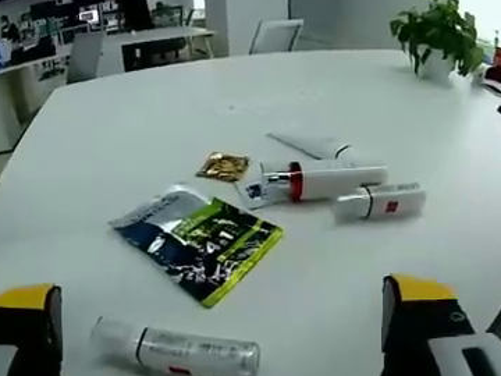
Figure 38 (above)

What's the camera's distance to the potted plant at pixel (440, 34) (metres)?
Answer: 0.757
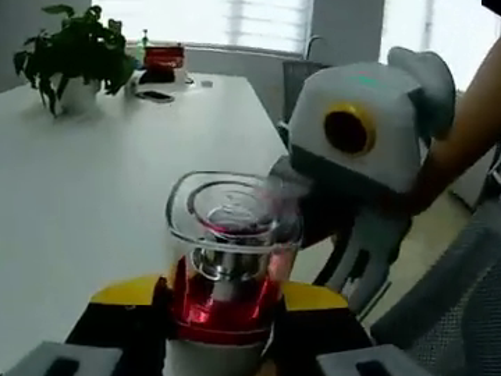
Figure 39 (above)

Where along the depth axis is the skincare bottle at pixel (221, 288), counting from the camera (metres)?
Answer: 0.093
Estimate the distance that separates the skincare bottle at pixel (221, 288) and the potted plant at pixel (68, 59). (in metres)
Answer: 0.792
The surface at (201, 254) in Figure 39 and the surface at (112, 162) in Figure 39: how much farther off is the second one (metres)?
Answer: 0.421
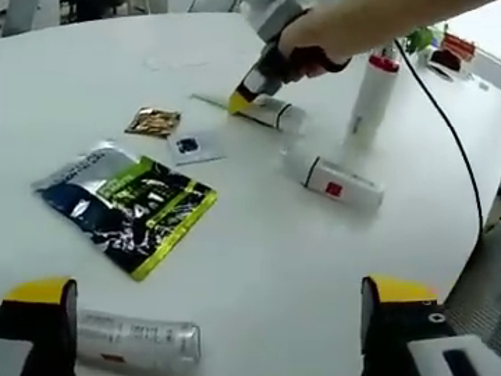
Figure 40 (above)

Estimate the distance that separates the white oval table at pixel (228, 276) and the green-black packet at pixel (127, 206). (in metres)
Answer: 0.112
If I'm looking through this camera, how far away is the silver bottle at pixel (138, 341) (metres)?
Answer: 0.147
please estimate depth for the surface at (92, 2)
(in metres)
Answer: 2.531
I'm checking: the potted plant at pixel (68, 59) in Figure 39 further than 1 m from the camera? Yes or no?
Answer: No
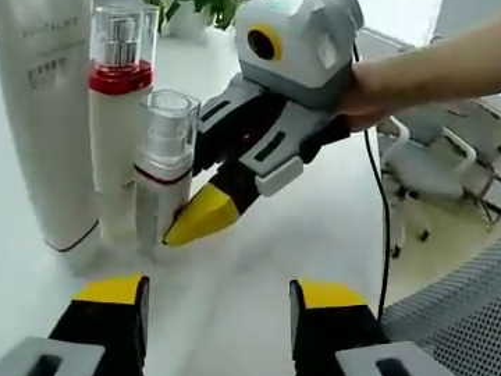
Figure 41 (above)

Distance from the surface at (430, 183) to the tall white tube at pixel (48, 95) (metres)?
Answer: 1.506
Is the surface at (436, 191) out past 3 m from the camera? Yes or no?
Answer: No
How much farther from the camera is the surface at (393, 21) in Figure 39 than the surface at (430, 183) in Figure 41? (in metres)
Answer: 0.830
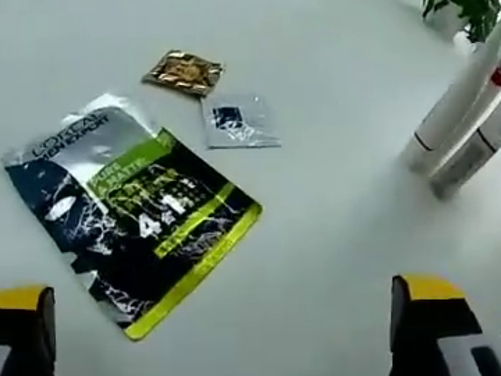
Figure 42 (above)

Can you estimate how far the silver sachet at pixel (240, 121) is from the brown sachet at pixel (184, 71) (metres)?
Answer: 0.080
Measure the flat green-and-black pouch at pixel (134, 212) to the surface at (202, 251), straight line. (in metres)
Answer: 0.049
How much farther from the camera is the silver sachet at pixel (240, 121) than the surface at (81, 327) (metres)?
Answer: 0.114
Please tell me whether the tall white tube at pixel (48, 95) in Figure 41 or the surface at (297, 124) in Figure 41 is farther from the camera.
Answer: surface at (297, 124) in Figure 41
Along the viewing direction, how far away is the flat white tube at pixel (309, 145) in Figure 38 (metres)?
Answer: 0.474
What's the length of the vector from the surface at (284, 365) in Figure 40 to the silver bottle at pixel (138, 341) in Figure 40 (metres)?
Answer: 0.099
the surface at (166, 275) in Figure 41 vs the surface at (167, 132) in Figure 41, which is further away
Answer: surface at (166, 275) in Figure 41
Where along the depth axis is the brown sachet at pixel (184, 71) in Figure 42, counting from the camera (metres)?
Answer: 0.262
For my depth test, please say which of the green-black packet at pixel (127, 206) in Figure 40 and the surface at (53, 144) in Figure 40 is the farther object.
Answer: surface at (53, 144) in Figure 40
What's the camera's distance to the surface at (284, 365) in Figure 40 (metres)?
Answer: 0.178
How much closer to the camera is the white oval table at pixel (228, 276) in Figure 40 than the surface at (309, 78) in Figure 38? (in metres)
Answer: 0.608
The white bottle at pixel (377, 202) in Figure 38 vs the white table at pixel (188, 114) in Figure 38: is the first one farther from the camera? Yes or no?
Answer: No
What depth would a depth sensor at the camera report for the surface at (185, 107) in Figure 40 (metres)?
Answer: 0.413
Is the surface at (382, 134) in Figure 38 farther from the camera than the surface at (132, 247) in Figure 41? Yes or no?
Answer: Yes
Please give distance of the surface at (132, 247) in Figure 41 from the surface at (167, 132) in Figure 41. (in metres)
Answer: 0.112
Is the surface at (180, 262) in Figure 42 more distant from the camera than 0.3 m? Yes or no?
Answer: No
